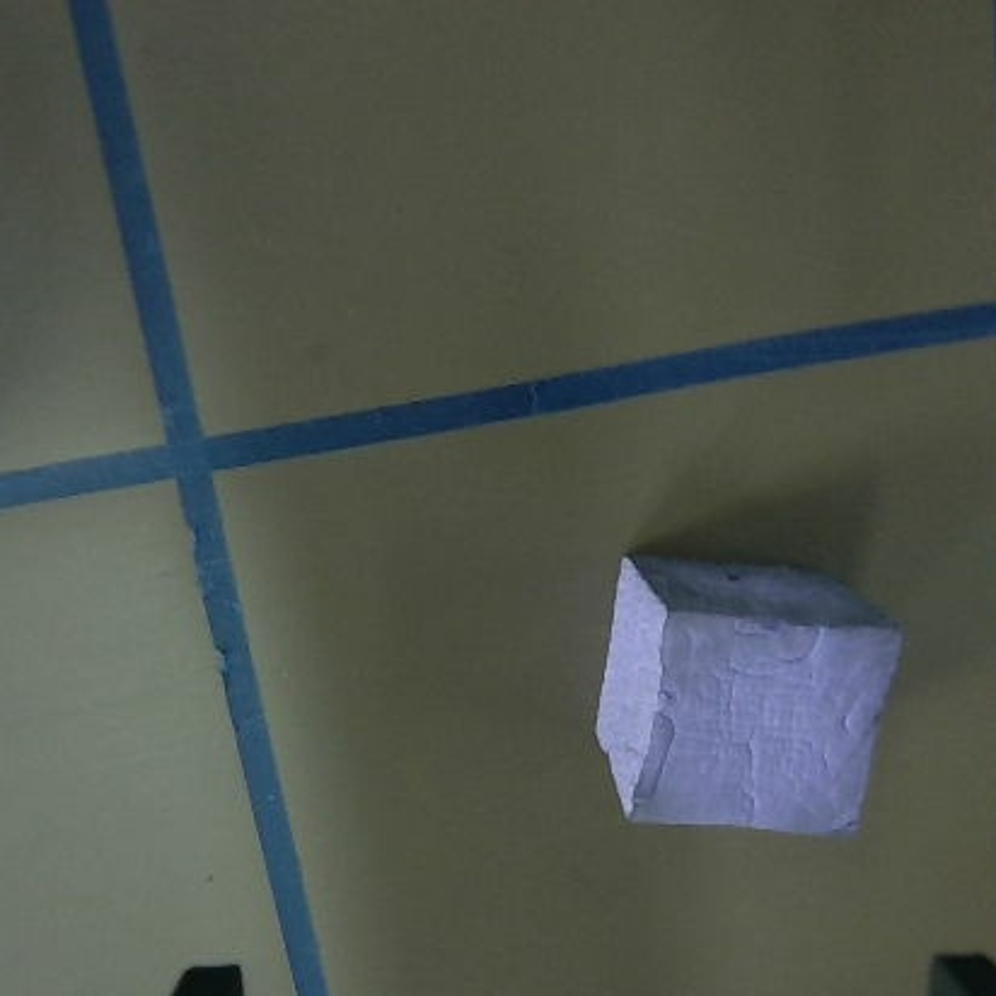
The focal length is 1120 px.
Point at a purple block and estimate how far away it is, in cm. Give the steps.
Pixel: (753, 702)
Edges: (603, 686), (883, 708)
Size in pixels = √((883 − 603)² + (708 − 686)²) = 281 px
Physical size ≈ 8.1 cm
Distance = focal length × physical size / size in pixels = 1120 × 8.1 / 281 = 32.3 cm
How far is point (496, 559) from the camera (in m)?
0.335
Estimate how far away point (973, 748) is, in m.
0.370
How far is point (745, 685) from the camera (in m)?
0.297
